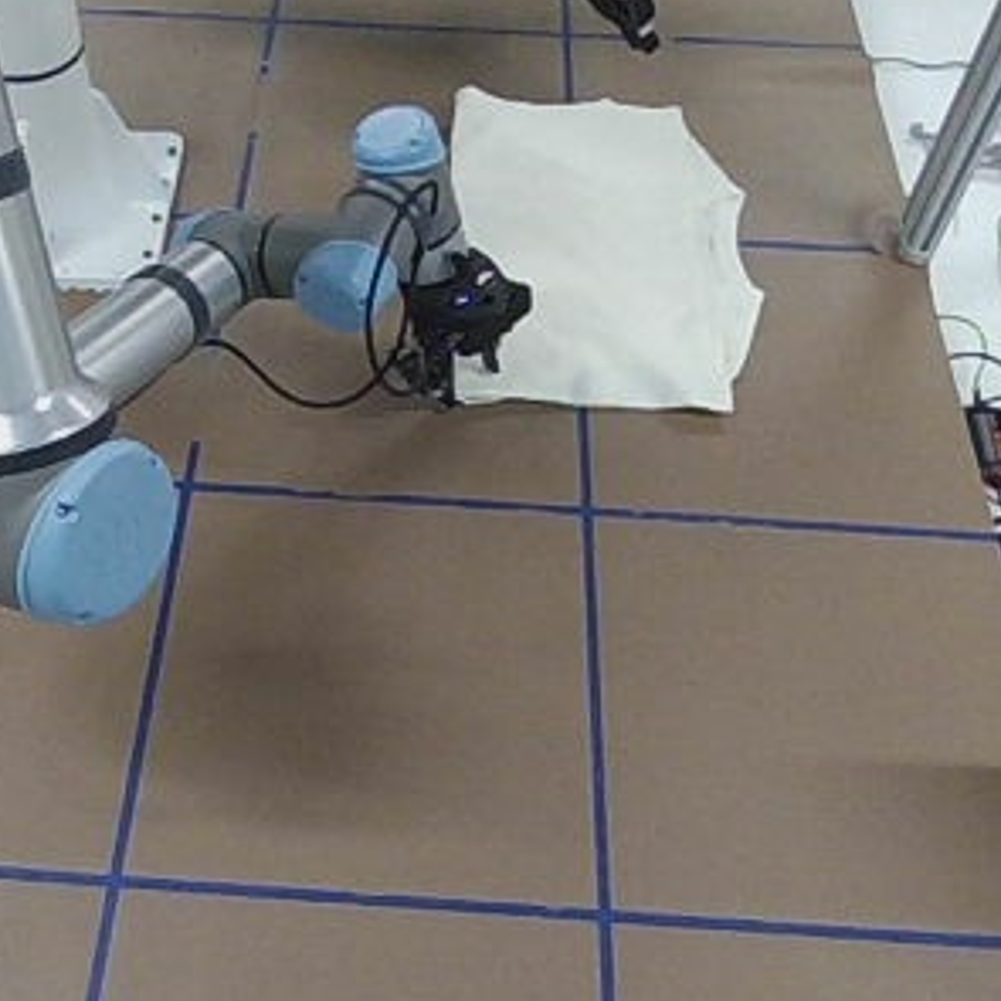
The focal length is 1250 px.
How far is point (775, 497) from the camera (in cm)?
125.5
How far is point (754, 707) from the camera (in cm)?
112.0
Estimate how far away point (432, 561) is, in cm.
121.0
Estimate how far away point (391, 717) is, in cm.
111.3
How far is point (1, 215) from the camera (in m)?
0.682
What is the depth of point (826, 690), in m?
1.129
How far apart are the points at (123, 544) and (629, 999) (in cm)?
54.4
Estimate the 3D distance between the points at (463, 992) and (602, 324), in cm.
73.1
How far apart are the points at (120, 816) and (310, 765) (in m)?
0.166
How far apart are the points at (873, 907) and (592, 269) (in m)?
0.747
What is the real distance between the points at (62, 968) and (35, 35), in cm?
87.7
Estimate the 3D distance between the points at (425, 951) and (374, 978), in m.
0.047
